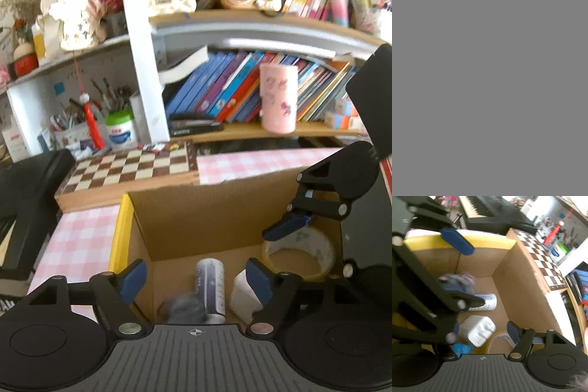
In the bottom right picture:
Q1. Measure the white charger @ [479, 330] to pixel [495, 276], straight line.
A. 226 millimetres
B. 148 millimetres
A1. B

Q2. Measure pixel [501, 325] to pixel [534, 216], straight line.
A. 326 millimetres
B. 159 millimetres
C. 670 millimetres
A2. C

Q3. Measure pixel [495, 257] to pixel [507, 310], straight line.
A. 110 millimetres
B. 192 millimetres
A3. A

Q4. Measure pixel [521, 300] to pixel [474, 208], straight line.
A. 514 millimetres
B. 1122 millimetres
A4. A

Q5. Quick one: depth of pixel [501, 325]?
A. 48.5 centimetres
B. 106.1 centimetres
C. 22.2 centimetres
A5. C

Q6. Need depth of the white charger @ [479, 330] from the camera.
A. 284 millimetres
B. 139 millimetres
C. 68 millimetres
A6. B

